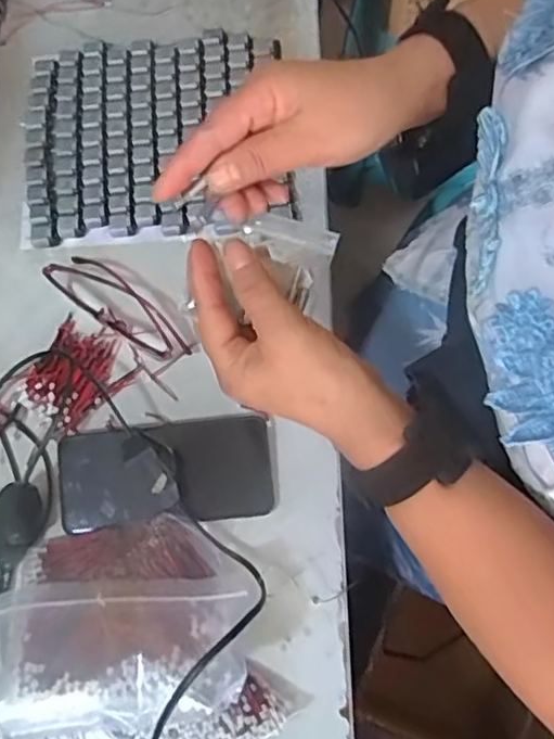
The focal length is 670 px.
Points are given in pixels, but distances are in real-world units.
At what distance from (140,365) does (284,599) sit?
223 mm

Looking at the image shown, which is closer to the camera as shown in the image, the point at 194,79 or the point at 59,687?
the point at 59,687

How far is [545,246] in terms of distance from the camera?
23.1 cm

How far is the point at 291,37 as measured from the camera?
65.1 cm

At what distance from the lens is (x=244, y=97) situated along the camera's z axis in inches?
12.90

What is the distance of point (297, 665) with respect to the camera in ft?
1.647

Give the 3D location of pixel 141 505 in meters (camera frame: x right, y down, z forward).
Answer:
(-0.104, 0.104, 0.507)

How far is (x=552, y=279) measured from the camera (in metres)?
0.231

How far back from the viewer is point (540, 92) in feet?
0.788

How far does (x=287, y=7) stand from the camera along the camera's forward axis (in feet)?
2.151

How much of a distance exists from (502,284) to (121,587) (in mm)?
329

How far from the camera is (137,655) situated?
1.374 ft

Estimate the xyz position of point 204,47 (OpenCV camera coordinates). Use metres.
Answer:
(-0.070, -0.307, 0.633)

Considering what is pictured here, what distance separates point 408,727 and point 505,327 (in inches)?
34.65

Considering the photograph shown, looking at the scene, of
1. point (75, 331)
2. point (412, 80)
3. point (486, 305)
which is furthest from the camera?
point (75, 331)

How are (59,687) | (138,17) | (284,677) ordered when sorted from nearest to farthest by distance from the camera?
(59,687) < (284,677) < (138,17)

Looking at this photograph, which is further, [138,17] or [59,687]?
[138,17]

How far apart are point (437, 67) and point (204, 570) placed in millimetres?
361

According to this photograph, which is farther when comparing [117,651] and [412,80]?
[117,651]

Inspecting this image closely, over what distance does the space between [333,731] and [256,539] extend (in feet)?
0.481

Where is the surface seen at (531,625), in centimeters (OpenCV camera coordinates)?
(12.2, 12.3, 32.2)

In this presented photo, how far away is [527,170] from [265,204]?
16.2 centimetres

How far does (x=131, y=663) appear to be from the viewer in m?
0.416
